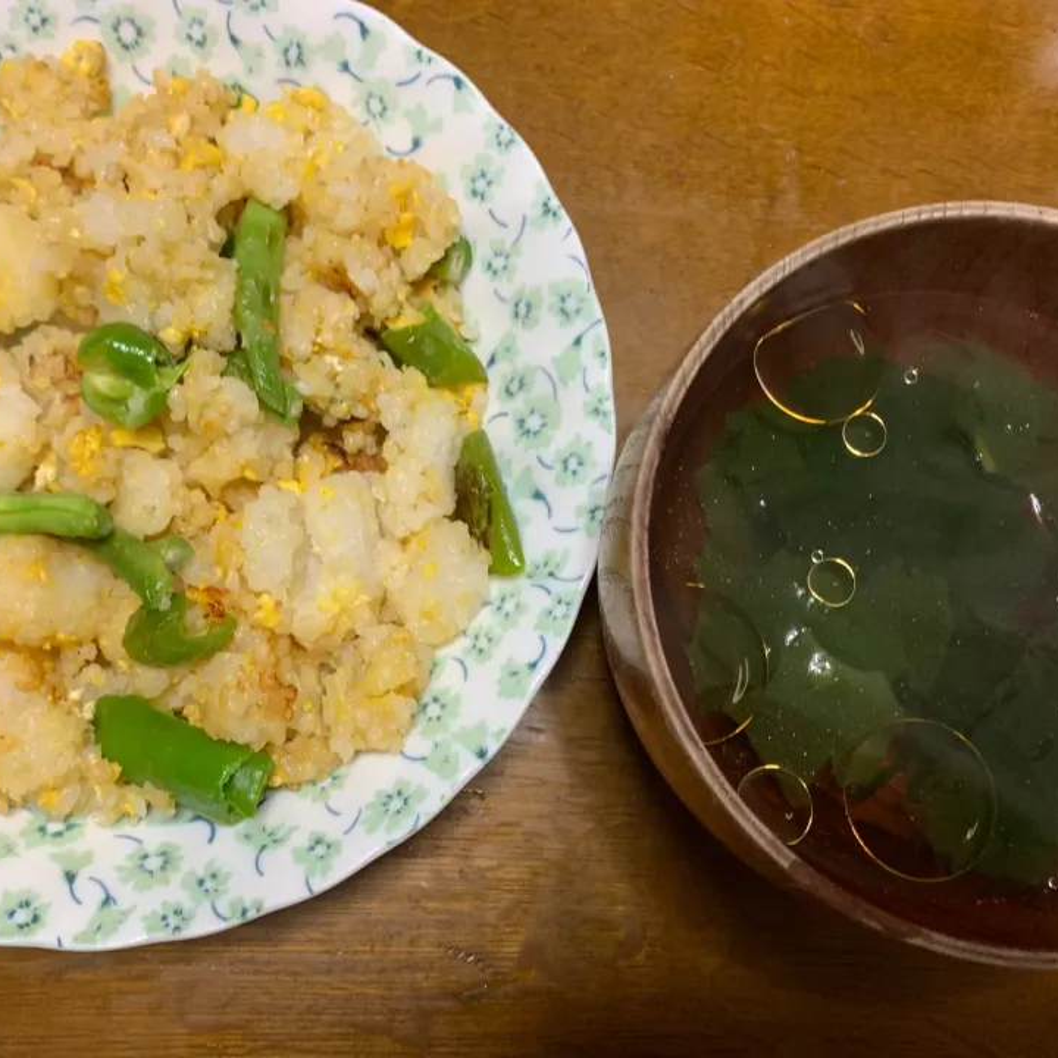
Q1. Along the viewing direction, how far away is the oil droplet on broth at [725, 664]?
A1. around 26.0 centimetres

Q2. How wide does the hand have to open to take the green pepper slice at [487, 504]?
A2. around 1.3 centimetres

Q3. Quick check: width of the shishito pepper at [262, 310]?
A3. around 1.0 centimetres

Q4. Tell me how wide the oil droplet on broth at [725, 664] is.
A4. around 1.5 centimetres

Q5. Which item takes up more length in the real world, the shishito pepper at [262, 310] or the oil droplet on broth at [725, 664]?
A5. the shishito pepper

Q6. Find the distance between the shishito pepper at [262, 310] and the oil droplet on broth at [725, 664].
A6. around 13.4 centimetres

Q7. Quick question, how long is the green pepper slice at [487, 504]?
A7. around 3.5 centimetres

